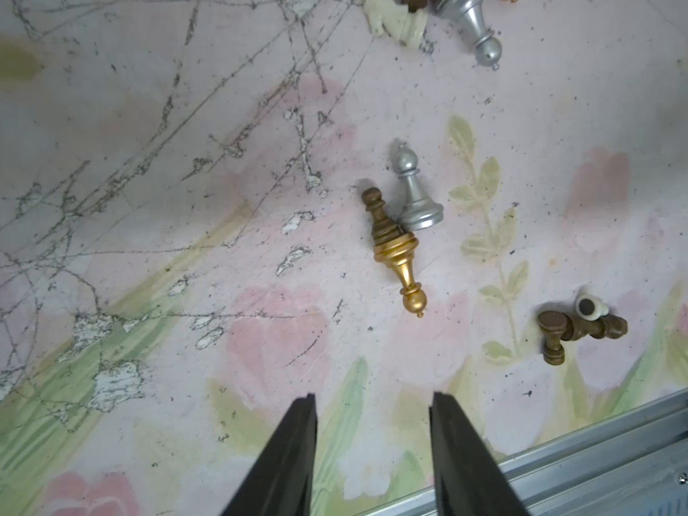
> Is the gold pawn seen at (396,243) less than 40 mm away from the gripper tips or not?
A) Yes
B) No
B
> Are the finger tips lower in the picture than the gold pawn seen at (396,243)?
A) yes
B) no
A
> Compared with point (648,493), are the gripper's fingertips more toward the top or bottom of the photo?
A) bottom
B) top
B
